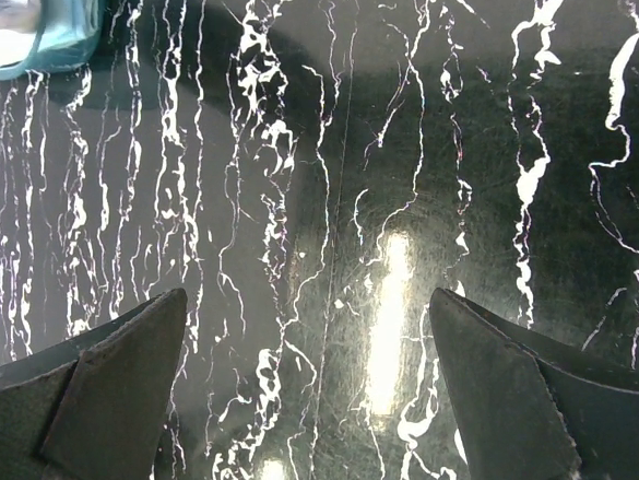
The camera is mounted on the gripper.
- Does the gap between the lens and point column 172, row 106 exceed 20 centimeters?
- yes
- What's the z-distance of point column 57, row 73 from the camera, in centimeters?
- 51.4 centimeters
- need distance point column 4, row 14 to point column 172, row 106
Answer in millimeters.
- 207 millimeters
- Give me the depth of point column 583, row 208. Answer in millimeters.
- 239 millimeters
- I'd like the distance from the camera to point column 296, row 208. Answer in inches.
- 13.4 inches
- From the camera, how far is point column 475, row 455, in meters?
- 0.112 meters
